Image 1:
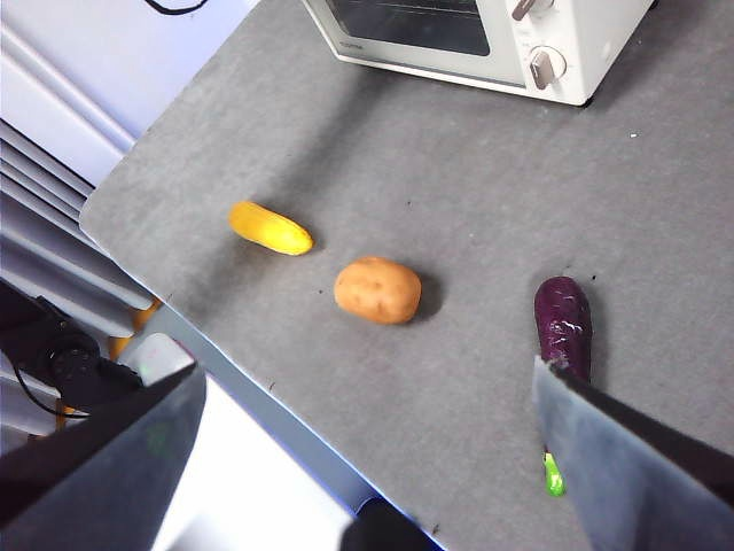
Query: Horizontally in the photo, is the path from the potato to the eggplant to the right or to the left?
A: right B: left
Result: A
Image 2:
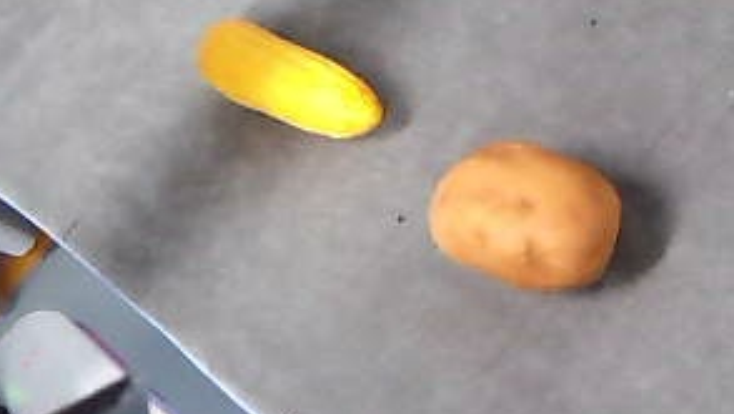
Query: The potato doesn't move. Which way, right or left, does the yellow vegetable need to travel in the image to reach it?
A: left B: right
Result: B
